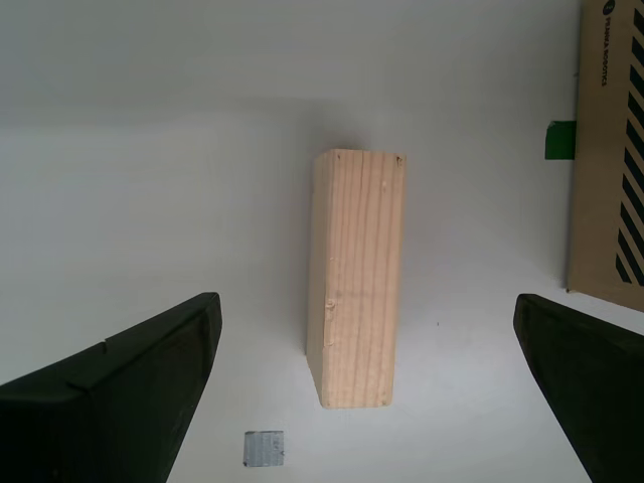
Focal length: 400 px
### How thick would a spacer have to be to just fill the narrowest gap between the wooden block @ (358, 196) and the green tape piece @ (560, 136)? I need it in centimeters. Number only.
13

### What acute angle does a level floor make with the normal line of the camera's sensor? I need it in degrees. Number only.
80

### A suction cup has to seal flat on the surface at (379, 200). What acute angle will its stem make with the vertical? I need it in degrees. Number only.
1

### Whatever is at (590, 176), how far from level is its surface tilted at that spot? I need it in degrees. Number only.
90

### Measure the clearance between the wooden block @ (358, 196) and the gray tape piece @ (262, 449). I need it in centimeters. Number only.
6

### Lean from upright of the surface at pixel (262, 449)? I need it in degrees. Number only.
89

